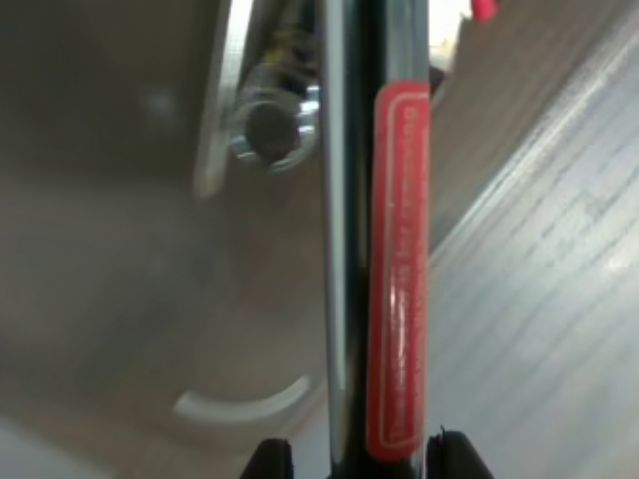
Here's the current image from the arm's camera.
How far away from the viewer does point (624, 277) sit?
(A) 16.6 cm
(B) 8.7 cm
A
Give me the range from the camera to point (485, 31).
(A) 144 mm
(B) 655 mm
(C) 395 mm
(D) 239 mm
A
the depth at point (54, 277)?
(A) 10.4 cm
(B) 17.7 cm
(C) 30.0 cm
B
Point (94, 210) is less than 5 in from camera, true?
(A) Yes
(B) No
B
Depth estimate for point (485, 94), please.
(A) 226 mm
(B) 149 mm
B
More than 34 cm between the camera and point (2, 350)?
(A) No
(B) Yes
A
